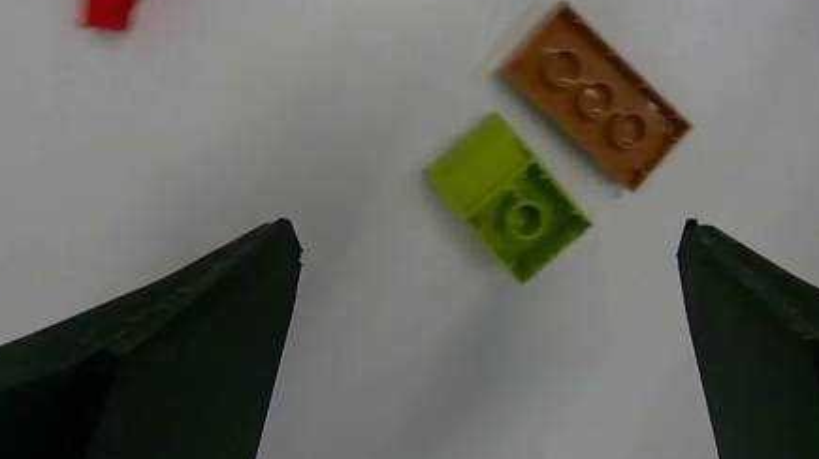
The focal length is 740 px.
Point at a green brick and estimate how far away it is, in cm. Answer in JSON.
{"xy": [488, 177], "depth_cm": 23.8}
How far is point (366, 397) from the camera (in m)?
0.263
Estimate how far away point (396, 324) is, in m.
0.260
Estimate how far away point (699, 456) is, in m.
0.294
